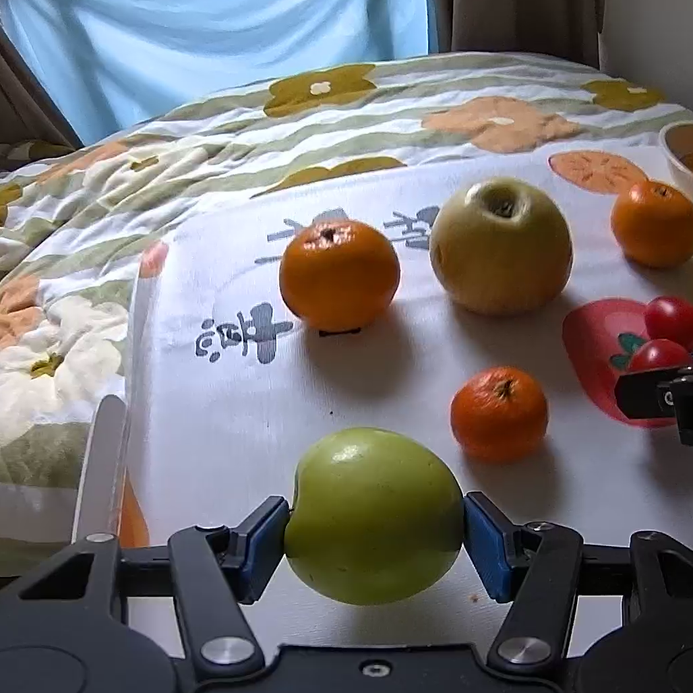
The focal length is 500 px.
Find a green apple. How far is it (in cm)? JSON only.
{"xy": [373, 516], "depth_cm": 12.4}
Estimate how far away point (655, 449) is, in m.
0.198
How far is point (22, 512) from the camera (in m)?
0.463
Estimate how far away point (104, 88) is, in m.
1.212
